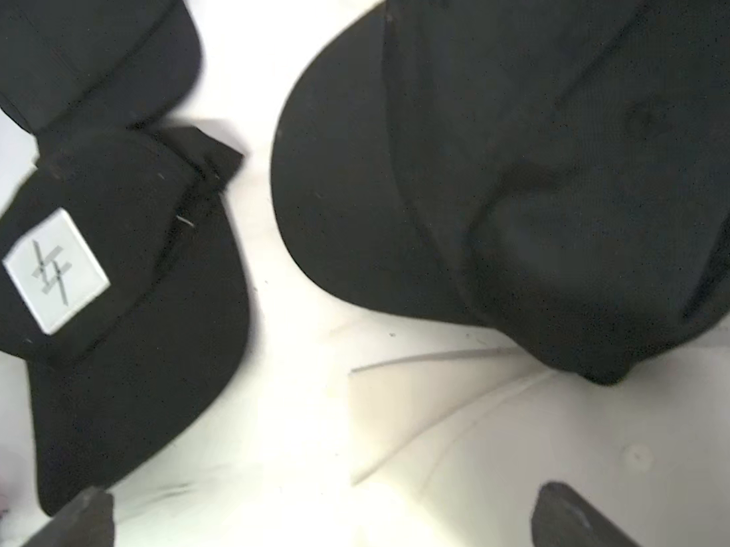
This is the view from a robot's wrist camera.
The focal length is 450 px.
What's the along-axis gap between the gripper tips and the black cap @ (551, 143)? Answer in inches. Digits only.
1.7
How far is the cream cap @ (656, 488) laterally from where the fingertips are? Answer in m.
right by 0.084
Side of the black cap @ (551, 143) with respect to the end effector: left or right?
right
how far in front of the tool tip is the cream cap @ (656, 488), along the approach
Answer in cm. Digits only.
1.4
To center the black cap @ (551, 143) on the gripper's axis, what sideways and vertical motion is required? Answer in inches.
right by 2.1; up by 2.5
